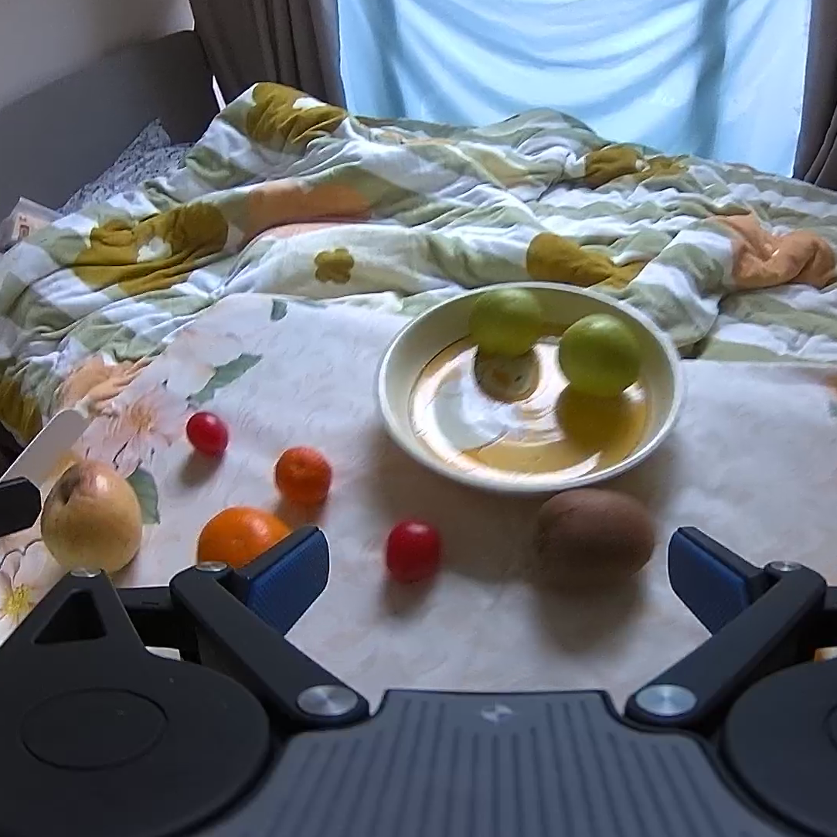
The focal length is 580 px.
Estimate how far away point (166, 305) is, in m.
0.84
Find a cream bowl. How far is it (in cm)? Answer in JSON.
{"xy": [395, 403], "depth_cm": 35.5}
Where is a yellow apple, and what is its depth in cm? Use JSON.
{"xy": [92, 515], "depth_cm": 25.8}
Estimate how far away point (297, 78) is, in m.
1.36
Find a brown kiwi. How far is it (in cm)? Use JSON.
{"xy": [593, 531], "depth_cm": 26.8}
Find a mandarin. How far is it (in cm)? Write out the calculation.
Position in the image: (302, 474)
Edge pixels: (303, 446), (303, 507)
Apparent size = 507 - 446 = 61 px
Actual size ~ 3.5 cm
Depth = focal length * actual size / apparent size = 580 * 3.5 / 61 = 33.3 cm
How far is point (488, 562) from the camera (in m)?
0.30
